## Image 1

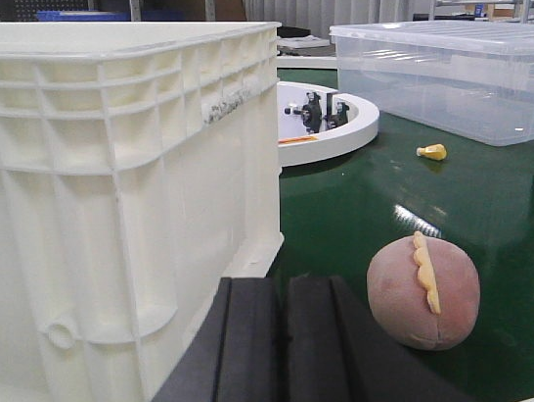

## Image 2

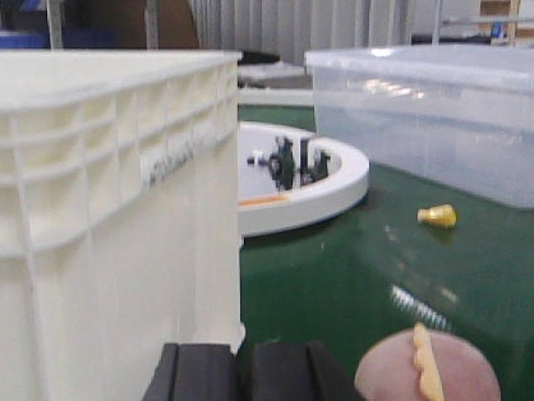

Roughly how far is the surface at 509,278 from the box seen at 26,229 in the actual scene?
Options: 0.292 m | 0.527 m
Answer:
0.527 m
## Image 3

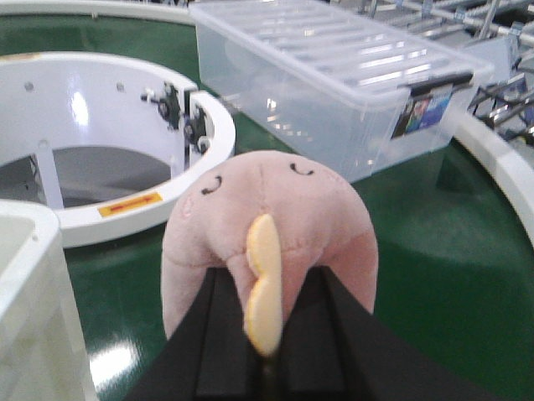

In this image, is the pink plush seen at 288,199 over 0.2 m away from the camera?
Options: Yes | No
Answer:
No
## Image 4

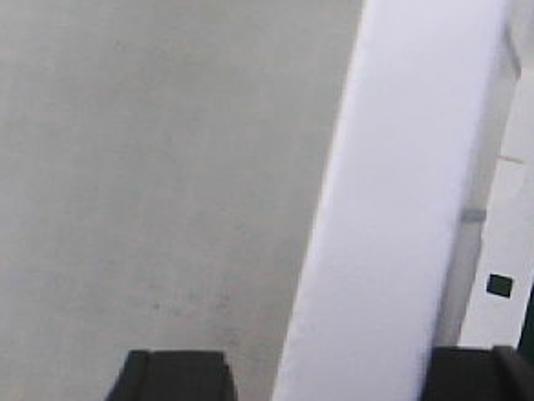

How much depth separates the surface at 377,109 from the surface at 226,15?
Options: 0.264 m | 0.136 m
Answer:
0.264 m
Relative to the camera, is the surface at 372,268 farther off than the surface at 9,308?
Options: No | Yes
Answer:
No
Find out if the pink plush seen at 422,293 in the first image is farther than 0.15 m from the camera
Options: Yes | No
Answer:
Yes
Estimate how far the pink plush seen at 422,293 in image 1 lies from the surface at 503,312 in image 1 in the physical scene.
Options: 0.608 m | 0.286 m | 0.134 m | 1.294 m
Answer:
0.134 m
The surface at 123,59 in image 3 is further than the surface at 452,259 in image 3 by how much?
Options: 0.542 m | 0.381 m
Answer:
0.381 m
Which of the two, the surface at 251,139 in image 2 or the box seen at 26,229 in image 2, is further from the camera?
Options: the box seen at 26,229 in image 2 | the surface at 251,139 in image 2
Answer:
the surface at 251,139 in image 2
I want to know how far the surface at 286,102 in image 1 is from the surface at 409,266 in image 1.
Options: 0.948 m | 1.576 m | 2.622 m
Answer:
0.948 m
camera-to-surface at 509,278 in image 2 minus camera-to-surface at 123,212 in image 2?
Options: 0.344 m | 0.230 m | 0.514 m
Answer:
0.344 m
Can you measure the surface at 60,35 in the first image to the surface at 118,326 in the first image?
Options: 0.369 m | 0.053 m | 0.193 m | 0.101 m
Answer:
0.369 m
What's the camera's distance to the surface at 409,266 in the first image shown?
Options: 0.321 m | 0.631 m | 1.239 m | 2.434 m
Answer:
0.321 m
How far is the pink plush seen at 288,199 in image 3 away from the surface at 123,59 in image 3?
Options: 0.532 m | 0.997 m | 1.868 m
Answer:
0.997 m
